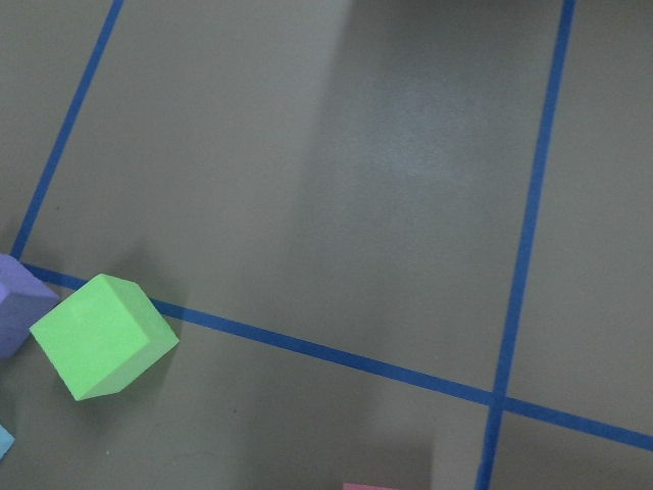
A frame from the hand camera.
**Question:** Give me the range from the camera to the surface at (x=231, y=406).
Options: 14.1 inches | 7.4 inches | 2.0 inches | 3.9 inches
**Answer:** 14.1 inches

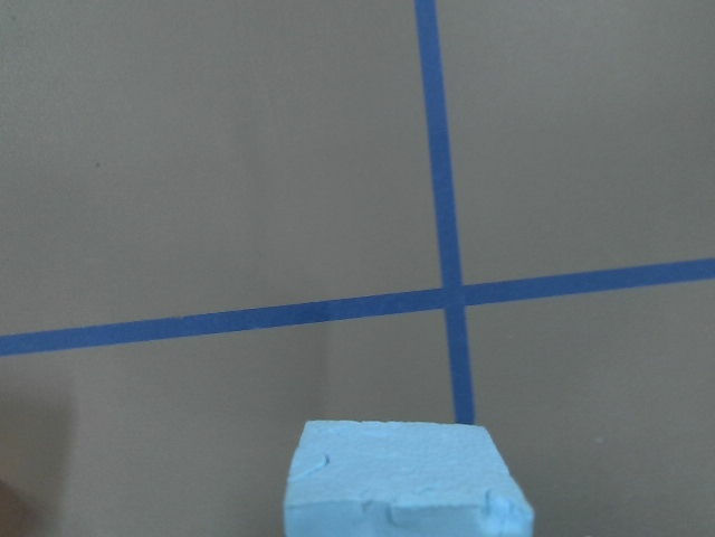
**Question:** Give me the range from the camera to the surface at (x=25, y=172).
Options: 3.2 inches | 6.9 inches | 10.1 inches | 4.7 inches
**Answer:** 10.1 inches

